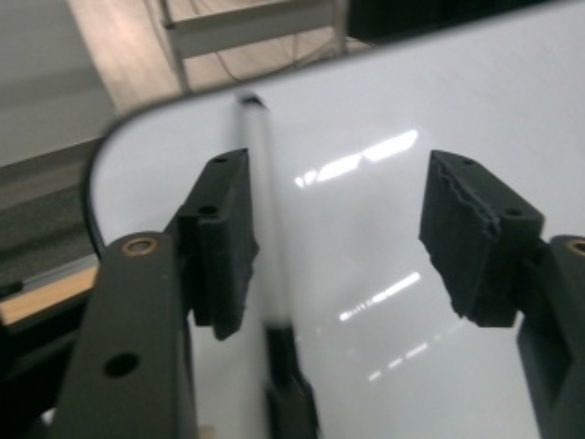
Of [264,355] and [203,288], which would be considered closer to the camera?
[203,288]

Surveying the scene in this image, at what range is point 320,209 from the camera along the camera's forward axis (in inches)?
5.99

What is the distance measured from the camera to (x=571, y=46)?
19.8 centimetres

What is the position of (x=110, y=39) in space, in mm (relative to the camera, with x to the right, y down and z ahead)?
(-975, -969, 2180)

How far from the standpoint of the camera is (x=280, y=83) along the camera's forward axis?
0.154m

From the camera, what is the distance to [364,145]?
0.160m

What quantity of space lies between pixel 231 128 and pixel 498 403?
0.155m

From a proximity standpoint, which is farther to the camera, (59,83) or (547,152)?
(59,83)

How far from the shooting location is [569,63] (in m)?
0.196

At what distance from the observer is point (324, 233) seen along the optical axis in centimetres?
15.1

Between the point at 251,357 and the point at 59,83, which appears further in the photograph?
the point at 59,83

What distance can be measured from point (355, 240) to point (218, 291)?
7.8 centimetres

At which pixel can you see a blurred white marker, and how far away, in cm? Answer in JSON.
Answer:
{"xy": [264, 209], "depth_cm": 14.6}

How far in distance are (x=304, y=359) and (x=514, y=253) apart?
8.8 centimetres

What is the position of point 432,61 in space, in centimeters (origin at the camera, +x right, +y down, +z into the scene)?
(6.3, -7.1, 17.3)

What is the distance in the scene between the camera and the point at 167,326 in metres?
0.061

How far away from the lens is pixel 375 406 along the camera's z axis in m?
0.148

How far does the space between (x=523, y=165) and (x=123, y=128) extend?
171 mm
